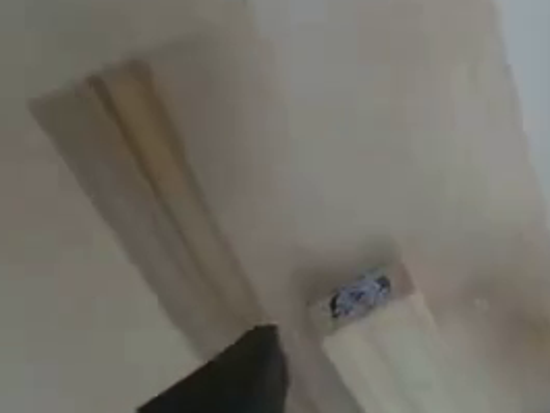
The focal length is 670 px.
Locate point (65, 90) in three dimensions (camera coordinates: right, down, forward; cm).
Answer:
(-3.8, -2.1, 13.2)

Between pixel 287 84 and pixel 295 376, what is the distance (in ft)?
0.239

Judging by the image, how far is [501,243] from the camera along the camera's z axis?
0.516 ft

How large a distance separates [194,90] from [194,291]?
45mm

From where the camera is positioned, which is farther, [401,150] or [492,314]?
[492,314]

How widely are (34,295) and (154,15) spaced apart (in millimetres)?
64

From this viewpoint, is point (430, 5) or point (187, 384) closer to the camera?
point (187, 384)

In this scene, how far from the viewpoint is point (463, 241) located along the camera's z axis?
0.156 m

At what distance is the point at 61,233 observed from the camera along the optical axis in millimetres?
144

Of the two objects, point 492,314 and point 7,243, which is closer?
point 7,243

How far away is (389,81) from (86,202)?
6.6cm

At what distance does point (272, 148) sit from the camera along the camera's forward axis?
5.54 inches

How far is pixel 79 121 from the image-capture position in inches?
5.30

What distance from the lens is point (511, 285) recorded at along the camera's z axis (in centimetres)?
16.2

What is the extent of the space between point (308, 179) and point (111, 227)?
4.2cm

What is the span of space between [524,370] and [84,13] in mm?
137

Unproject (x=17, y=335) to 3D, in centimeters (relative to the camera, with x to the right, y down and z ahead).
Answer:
(-5.5, 2.8, 15.2)

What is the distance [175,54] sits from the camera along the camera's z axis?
0.131m

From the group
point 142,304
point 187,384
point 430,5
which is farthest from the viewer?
point 142,304

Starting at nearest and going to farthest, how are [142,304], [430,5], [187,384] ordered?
[187,384], [430,5], [142,304]

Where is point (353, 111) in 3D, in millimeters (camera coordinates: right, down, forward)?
(17, -20, 139)

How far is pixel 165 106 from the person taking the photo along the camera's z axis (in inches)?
5.32

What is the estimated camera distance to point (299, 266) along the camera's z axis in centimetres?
15.3
